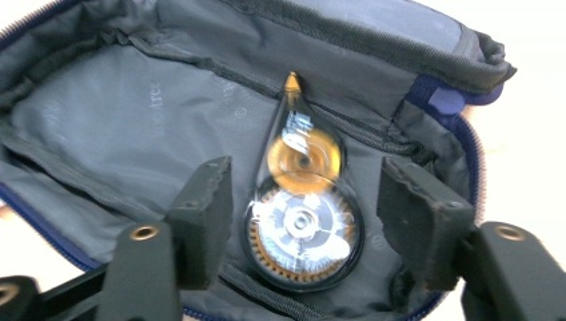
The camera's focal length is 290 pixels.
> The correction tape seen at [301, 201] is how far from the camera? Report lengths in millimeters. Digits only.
104
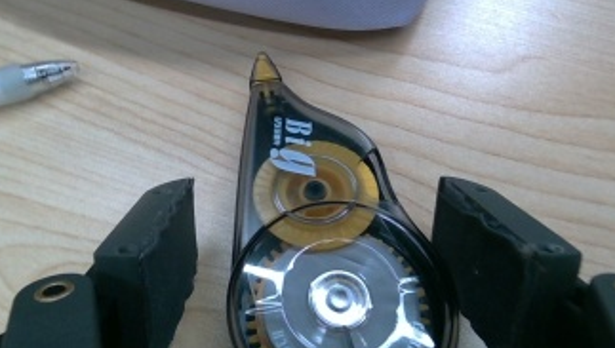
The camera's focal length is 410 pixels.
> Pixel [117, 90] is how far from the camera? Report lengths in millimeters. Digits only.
134
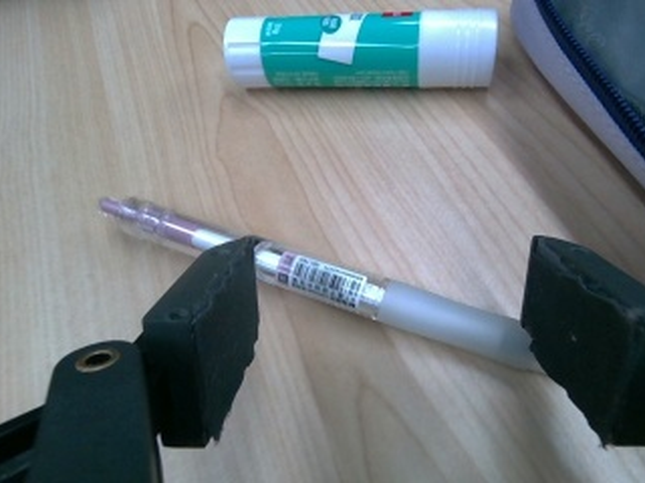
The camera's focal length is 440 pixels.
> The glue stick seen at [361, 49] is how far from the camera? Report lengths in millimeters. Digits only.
149
